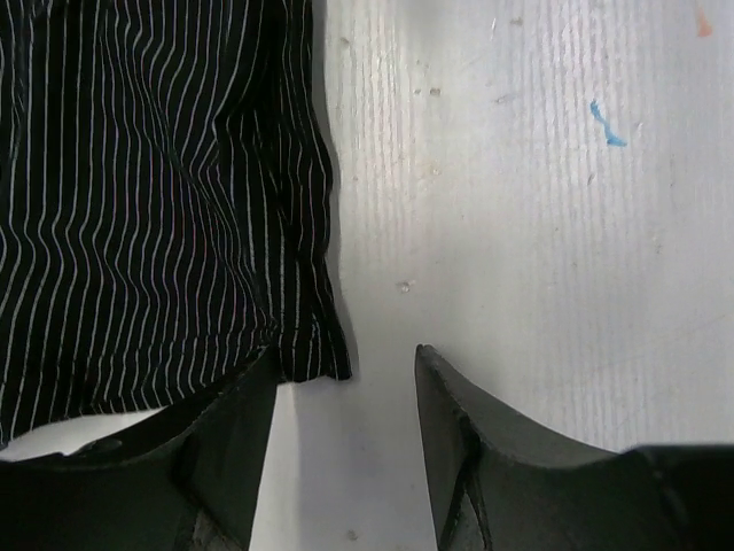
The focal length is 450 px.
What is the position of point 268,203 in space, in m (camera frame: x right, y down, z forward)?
(-0.035, -0.025, 0.150)

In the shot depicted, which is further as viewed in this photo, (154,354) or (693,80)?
(154,354)

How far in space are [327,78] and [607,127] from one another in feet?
0.302

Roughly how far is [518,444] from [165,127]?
15.0cm

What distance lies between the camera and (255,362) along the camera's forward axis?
122mm

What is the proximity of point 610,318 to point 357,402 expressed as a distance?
8.8 centimetres

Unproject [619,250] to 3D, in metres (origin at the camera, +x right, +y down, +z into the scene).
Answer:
(0.075, -0.009, 0.136)

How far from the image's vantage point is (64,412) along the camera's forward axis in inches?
7.05

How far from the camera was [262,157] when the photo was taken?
15.3 centimetres

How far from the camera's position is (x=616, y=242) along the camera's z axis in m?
0.136

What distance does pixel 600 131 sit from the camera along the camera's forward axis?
135mm

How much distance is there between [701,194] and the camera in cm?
13.0

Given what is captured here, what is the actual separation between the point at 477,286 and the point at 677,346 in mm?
62

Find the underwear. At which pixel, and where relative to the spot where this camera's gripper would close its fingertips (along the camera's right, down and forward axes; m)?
(150, 206), offset (-0.075, -0.052, 0.017)

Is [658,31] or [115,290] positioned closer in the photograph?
[658,31]

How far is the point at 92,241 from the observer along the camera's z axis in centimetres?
17.1

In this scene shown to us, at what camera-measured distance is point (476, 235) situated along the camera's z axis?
0.477ft
